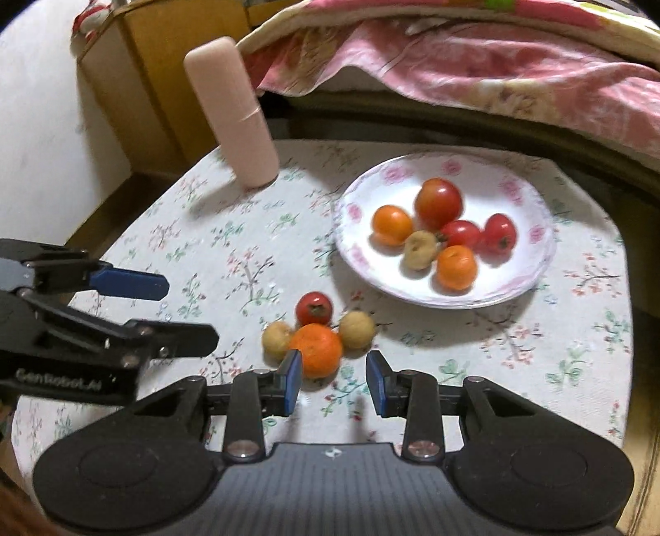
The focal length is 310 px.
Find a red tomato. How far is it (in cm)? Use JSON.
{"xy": [314, 308], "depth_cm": 20.7}
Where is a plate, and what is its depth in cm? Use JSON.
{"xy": [532, 264], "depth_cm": 18.5}
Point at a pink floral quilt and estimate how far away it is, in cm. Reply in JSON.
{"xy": [495, 70], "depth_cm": 19.4}
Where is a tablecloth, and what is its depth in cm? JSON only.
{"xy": [557, 342], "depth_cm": 17.1}
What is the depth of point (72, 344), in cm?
8.5
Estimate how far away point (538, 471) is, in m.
0.042
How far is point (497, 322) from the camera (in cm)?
19.5
